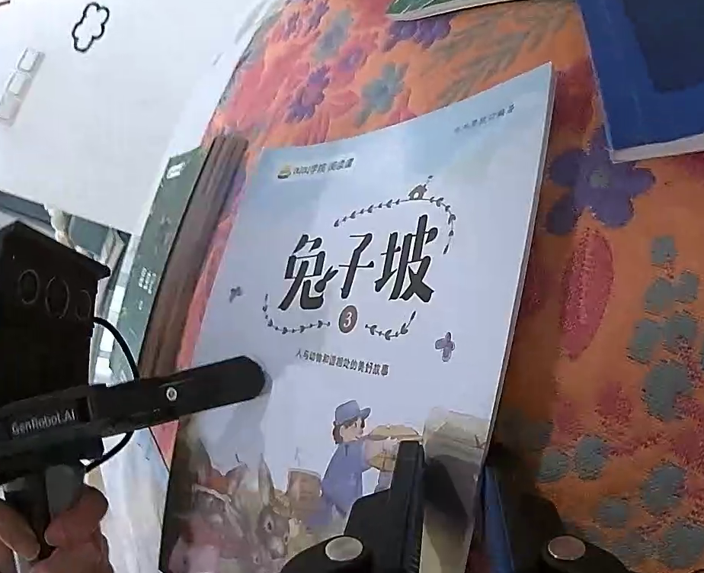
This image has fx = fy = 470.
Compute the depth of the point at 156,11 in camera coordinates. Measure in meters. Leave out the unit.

1.310

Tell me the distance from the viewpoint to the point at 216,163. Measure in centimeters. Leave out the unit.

32.2

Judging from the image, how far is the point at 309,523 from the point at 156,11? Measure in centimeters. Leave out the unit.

169.7

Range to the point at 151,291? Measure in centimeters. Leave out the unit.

32.5

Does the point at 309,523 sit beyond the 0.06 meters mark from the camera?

Yes

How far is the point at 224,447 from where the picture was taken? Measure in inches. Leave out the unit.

8.0

